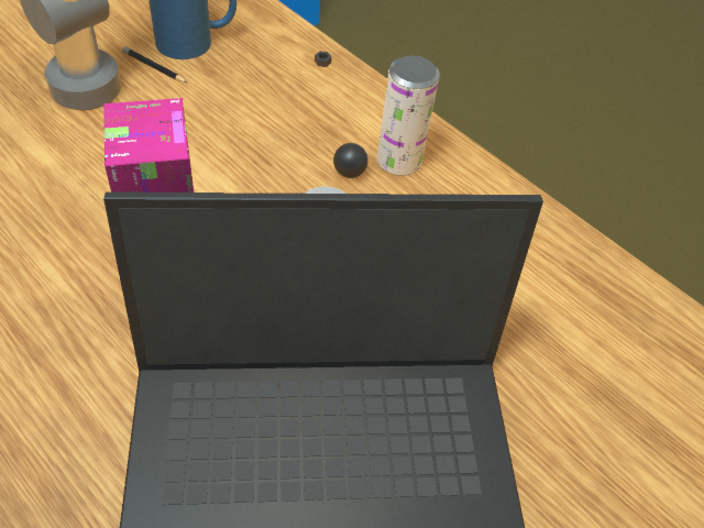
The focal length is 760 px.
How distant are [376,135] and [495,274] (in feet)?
1.13

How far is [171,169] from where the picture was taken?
598 millimetres

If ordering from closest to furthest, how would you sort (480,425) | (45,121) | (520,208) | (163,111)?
(520,208)
(163,111)
(480,425)
(45,121)

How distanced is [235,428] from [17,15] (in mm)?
685

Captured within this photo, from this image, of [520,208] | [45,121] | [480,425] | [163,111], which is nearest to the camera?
[520,208]

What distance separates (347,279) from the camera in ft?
2.04

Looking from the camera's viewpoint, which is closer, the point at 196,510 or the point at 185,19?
the point at 196,510

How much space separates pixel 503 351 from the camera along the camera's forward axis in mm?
742

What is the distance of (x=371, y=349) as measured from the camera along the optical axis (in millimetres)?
688

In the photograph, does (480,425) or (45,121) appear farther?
(45,121)

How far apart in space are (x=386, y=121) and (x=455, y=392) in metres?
0.31

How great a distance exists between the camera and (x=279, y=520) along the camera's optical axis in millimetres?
611

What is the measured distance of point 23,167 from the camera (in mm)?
844

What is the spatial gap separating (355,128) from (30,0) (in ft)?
1.26

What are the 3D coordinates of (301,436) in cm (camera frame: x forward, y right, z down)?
(65.8, -4.3, 14.9)

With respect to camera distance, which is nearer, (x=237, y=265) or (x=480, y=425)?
(x=237, y=265)

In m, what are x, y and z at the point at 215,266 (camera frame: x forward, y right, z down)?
(0.602, -0.109, 0.002)

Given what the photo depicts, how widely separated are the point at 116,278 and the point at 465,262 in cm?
35.9

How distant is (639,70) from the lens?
2.46 meters

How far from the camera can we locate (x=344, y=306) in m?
0.65

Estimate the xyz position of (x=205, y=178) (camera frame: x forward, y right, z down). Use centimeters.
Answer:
(85.5, -16.5, -9.6)

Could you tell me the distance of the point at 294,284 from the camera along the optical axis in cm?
62.2

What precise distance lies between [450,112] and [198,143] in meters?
1.48
